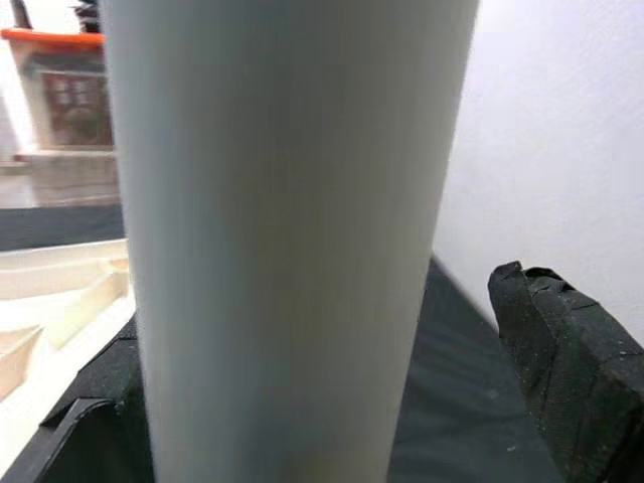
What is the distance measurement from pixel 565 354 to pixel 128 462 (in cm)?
7.5

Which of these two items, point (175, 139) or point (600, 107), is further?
point (600, 107)

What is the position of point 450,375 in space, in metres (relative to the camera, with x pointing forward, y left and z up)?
(0.386, -0.122, -0.134)

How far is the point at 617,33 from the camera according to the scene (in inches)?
11.67

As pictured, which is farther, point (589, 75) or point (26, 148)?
point (26, 148)

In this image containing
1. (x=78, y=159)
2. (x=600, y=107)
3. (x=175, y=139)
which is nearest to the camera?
(x=175, y=139)

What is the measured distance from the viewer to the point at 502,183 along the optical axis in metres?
0.42

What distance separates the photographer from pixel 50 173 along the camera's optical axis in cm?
97.0

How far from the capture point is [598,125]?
1.027 ft

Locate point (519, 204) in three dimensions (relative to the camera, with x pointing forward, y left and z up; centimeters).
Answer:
(39.8, -19.3, 3.0)

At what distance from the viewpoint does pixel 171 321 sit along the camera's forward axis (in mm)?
46

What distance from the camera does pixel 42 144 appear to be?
0.98 m

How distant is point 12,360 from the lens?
337mm

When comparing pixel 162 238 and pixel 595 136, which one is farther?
pixel 595 136

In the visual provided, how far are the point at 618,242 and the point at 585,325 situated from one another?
292 mm

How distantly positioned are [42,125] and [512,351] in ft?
3.79

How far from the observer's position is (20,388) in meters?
0.33

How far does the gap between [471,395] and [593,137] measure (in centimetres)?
23.9

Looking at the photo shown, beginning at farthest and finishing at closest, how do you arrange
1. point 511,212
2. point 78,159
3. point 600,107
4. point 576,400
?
point 78,159, point 511,212, point 600,107, point 576,400

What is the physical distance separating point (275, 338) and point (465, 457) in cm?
32.6

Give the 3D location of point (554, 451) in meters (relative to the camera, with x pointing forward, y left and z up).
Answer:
(0.075, -0.043, -0.040)

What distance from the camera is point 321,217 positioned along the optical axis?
0.04 meters
